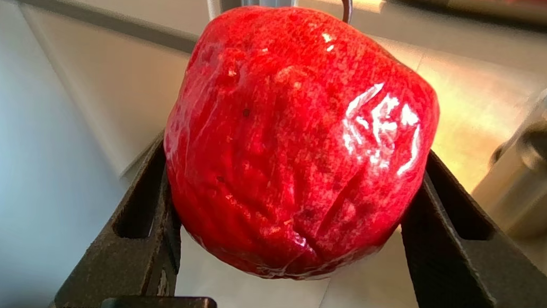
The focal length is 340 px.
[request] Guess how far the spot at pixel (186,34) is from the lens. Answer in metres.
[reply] The camera is 0.363 m from the spot at pixel (186,34).
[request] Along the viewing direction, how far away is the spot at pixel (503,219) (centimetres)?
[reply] It's roughly 111.7 cm from the lens.
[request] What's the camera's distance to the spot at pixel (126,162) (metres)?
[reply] The spot at pixel (126,162) sits about 0.998 m away.
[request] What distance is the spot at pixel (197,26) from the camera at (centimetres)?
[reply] It's roughly 34.9 cm from the lens.
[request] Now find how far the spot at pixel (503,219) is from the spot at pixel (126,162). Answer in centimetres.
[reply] Best guess: 120.4 cm.
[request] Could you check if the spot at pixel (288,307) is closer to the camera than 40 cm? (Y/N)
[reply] N
